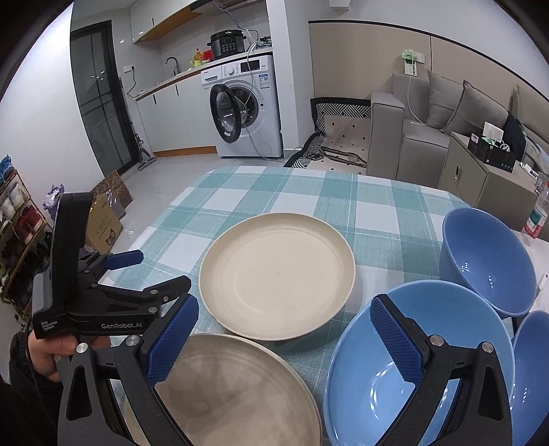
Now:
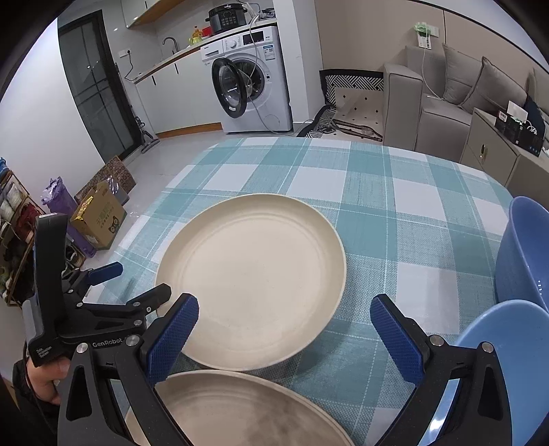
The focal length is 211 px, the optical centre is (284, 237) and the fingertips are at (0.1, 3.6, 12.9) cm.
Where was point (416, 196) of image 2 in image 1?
[375, 215]
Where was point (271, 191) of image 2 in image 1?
[257, 212]
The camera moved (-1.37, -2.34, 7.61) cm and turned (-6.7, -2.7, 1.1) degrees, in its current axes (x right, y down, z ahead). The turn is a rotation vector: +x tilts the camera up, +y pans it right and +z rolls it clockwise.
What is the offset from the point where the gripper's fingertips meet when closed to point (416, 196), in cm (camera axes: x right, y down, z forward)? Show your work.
Same point in image 1: (375, 215)
Lens distortion: too large to triangulate
Depth ≈ 25.3 cm
Right of the camera ≈ 18.8 cm
Down from the camera ≈ -5.9 cm
From the fingertips = (right, down, depth) − fingertips = (18.8, -5.9, 25.3) − (0.1, 3.6, 12.9) = (18.7, -9.5, 12.4) cm
Between the fingers? no
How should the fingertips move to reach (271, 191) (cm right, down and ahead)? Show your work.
Same point in image 1: (257, 212)
Lens distortion: small
Corrected for the turn = (257, 212) rotated by (6.7, 2.7, -1.1) degrees = (266, 187)
Shift in x = 266 − 271 = -5 px, too small to triangulate
Depth ≈ 29.7 cm
Right of the camera = (x − centre x) × depth ÷ focal length = (271 − 284) × 29.7 ÷ 211 = -1.8 cm
Down from the camera = (y − centre y) × depth ÷ focal length = (191 − 237) × 29.7 ÷ 211 = -6.5 cm
From the fingertips = (right, down, depth) − fingertips = (-1.8, -6.5, 29.7) − (0.1, 3.6, 12.9) = (-1.9, -10.1, 16.8) cm
Between the fingers? no
